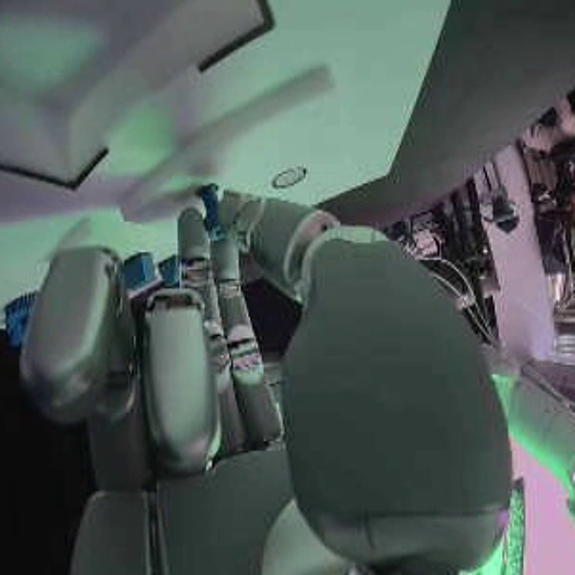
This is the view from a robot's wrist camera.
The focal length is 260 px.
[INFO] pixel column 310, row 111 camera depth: 10 cm
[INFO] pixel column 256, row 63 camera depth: 7 cm
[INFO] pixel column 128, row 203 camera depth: 11 cm
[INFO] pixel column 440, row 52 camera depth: 9 cm
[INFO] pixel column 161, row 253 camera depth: 19 cm
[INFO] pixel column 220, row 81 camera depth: 7 cm
